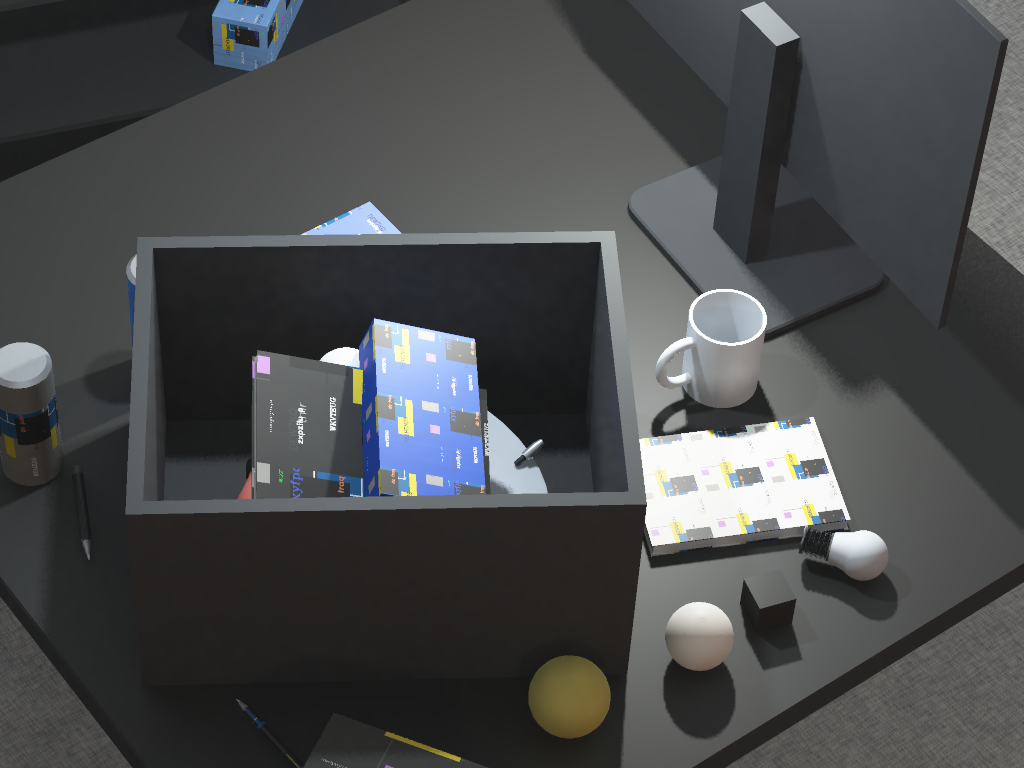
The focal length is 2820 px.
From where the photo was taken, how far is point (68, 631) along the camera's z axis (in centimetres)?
234.6

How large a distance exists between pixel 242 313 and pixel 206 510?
0.973 feet

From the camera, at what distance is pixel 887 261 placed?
2.476 meters

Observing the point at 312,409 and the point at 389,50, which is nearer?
the point at 312,409

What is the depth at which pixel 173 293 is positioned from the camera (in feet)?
7.820

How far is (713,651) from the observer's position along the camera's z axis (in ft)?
7.573

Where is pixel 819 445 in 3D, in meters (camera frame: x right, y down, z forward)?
(0.273, 0.055, 2.498)

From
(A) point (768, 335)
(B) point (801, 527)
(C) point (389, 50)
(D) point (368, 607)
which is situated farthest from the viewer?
(C) point (389, 50)

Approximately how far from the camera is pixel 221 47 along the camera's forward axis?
127.45 inches

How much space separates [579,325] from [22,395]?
47.9 centimetres

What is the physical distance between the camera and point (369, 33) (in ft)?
9.416

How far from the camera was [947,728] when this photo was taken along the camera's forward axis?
313.8cm

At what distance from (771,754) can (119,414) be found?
950 mm

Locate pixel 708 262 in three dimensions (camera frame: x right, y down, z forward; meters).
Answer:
(0.185, -0.114, 2.653)

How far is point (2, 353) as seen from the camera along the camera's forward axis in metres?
2.372

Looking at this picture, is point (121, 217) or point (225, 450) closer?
point (225, 450)

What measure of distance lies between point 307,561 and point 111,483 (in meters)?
0.319

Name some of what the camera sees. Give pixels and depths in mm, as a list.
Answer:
- mug [719, 349]: 2487 mm
- monitor [844, 133]: 2460 mm
